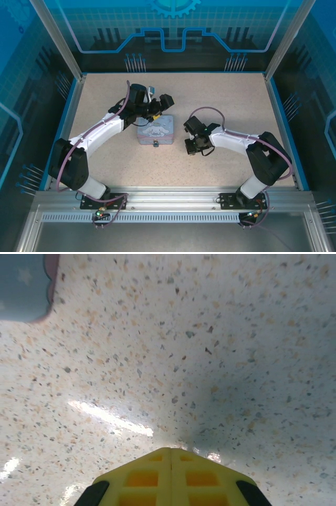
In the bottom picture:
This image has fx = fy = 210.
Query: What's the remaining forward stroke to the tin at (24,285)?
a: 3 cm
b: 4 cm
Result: a
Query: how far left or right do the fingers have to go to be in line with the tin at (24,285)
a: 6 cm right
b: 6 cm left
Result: b
